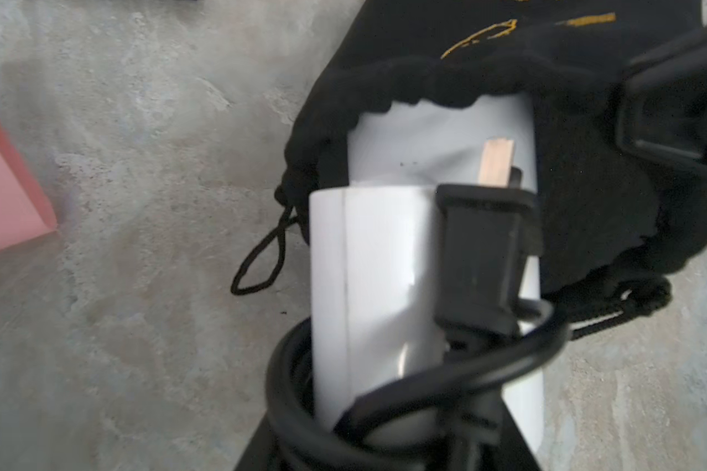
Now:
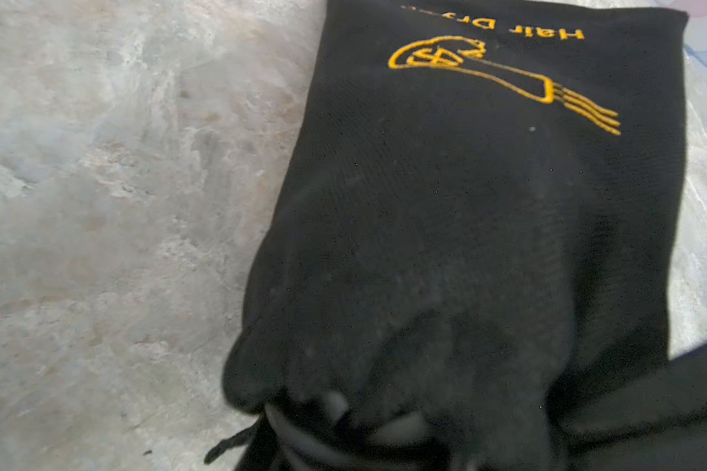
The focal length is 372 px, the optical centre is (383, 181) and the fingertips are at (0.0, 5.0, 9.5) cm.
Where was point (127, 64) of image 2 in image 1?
[301, 31]
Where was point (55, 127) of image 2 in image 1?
[250, 68]
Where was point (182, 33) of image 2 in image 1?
[340, 14]
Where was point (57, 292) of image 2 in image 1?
[239, 180]
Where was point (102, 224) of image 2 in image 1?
[272, 140]
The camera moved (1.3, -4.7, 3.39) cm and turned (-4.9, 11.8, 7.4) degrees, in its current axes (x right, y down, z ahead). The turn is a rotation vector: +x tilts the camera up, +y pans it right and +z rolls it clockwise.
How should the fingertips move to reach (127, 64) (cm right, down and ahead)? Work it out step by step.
In image 1: (301, 31)
Lens distortion: small, but non-square pixels can throw off triangulation
Depth ~ 18.8 cm
Right of the camera ~ -13.0 cm
Down from the camera ~ -5.6 cm
Offset = (right, down, depth) - fingertips = (-13.0, -5.6, 18.8) - (0.0, 5.0, 9.5) = (-13.0, -10.6, 9.3) cm
If I closed now, would that point be between the fingertips? no
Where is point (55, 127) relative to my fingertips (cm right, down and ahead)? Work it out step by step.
In image 1: (250, 68)
Lens distortion: small, but non-square pixels can throw off triangulation
Depth ~ 16.9 cm
Right of the camera ~ -15.0 cm
Down from the camera ~ -2.3 cm
Offset = (right, down, depth) - fingertips = (-15.0, -2.3, 16.9) - (0.0, 5.0, 9.5) = (-15.0, -7.3, 7.4) cm
If I closed now, would that point be between the fingertips? no
